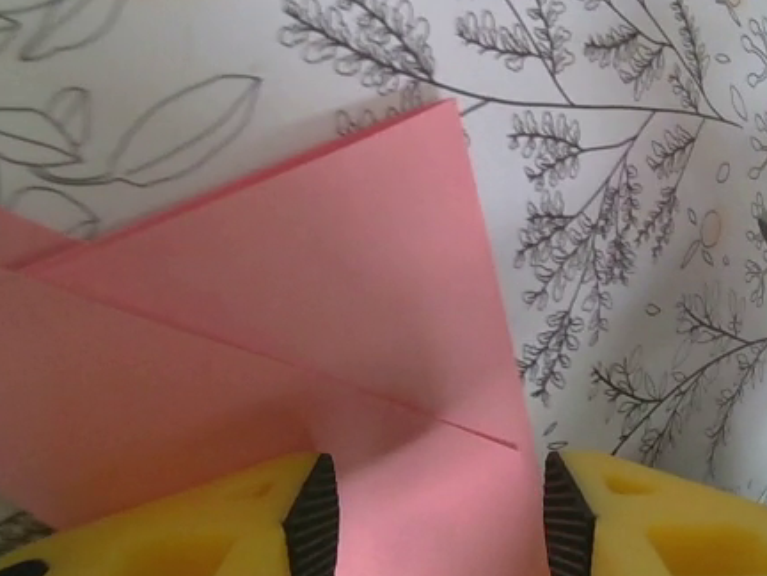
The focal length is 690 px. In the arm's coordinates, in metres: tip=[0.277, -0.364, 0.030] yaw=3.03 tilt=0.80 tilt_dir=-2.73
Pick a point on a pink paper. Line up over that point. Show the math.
Pink paper: at (91, 411)
Spot straight below the gripper: (388, 454)
Error right in the image ≈ -0.040 m
Error up in the image ≈ 0.017 m
Image right, in the arm's axes = (cos(yaw), sin(yaw)) = (cos(3.03), sin(3.03)) = (-0.994, 0.111)
Image up, in the arm's axes = (-sin(yaw), cos(yaw)) = (-0.111, -0.994)
Move = error right × image right + error up × image up = -0.040 × (-0.994, 0.111) + 0.017 × (-0.111, -0.994) = (0.038, -0.021) m
New position = tip + move = (0.277, -0.364) + (0.038, -0.021) = (0.315, -0.385) m
Length of the move = √(0.038² + (-0.021)²) = 0.043 m
Already lined up (within 0.02 m)? 0.043 ≥ 0.02, so no
